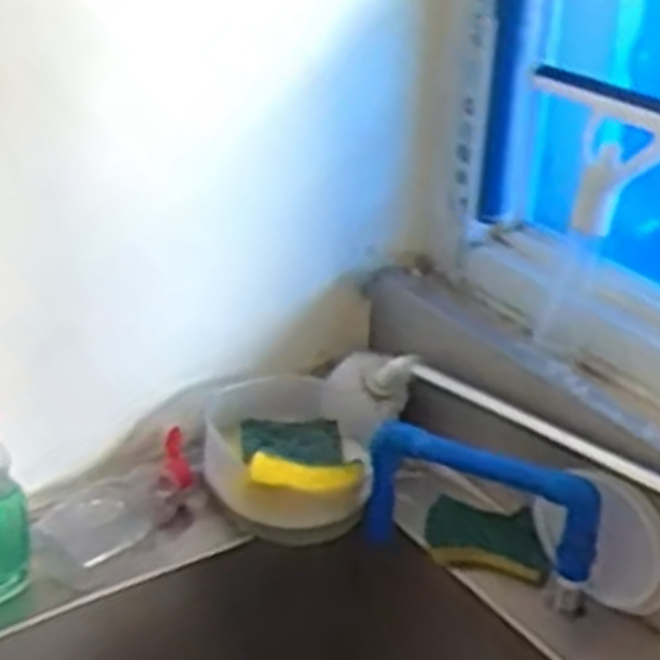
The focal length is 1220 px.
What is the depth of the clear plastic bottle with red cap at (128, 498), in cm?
101.0
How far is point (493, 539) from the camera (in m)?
1.001
